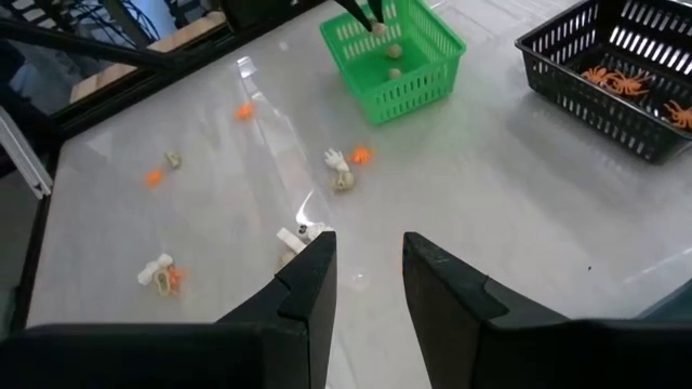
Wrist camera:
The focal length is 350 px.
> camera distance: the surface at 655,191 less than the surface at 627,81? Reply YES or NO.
YES
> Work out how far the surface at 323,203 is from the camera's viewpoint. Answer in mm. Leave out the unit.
336
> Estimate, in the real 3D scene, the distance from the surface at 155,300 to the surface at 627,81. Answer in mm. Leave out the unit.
473
